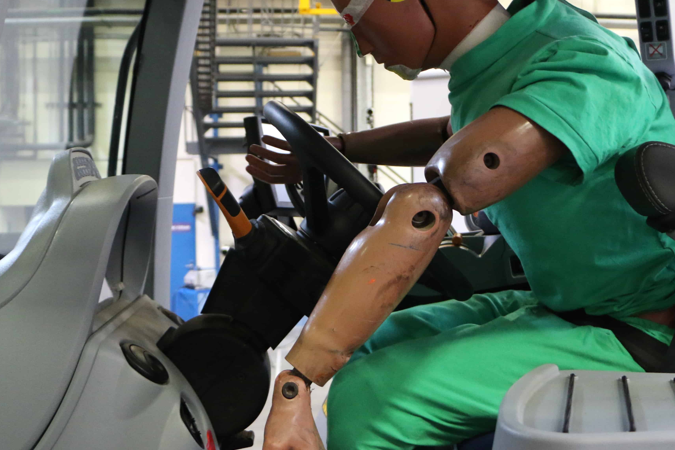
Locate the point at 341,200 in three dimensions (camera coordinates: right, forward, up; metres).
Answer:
(0.01, 1.20, 0.04)

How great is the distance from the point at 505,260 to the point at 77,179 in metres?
1.53

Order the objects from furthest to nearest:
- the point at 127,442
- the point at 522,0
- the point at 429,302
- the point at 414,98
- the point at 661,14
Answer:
the point at 414,98 > the point at 661,14 > the point at 429,302 > the point at 522,0 > the point at 127,442

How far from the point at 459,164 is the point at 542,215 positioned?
280 millimetres

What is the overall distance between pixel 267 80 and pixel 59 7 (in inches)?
251

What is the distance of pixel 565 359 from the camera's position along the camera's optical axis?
1056mm

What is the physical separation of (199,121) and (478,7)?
23.7 ft

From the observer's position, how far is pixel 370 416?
3.38 feet

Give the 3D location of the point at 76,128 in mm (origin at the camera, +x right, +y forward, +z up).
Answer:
(-839, 2425, 314)

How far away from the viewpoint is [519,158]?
90 cm

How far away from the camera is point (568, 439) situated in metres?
0.69

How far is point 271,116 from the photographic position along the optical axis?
4.11 ft

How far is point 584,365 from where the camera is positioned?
3.48 feet

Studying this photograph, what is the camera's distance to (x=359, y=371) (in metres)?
1.09

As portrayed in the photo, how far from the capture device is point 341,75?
983 centimetres

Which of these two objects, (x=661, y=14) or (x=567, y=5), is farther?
(x=661, y=14)

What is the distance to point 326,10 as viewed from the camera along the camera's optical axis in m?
8.58

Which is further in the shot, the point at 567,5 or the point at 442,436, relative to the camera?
the point at 567,5

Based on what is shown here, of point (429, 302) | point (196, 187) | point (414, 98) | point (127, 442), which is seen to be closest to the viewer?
point (127, 442)

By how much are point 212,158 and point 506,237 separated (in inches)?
309

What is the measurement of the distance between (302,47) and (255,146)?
8.08 m

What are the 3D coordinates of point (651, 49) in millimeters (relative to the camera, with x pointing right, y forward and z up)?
(1024, 2316, 571)

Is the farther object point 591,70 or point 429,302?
point 429,302
